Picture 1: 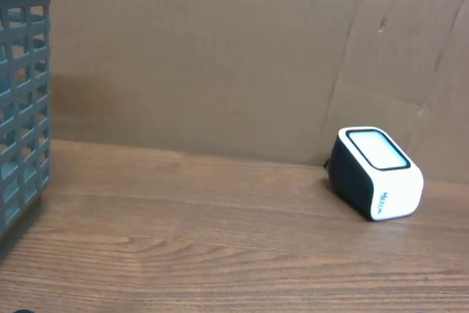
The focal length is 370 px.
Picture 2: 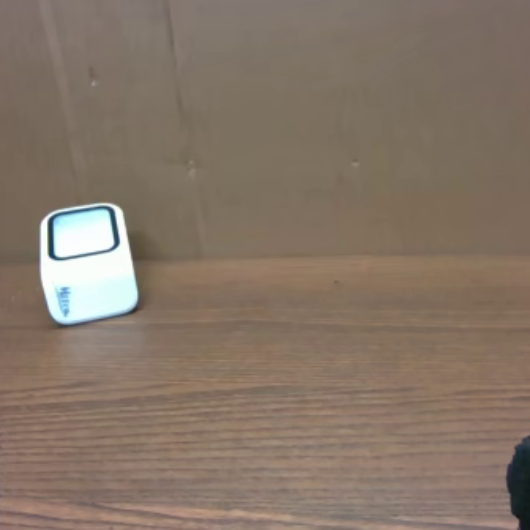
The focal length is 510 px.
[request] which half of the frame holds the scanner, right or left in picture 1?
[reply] Right.
